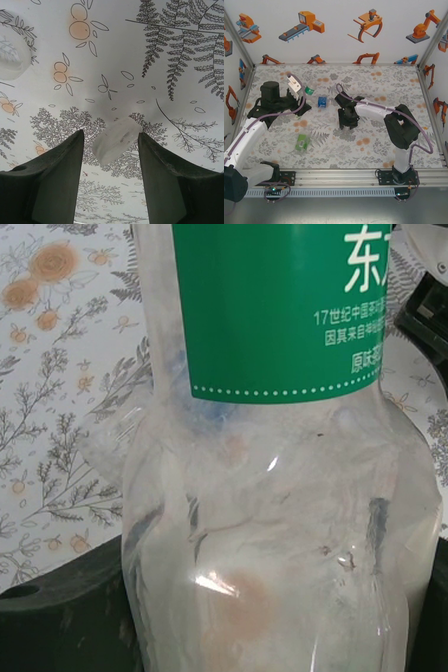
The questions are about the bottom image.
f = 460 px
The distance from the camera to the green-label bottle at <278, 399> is 6.8 centimeters.
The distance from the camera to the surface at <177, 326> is 7.0 centimeters.
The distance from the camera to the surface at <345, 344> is 6.6 centimeters.
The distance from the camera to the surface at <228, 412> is 7.1 centimeters.
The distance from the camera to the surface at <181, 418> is 7.7 centimeters.
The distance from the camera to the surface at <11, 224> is 45.1 centimeters.
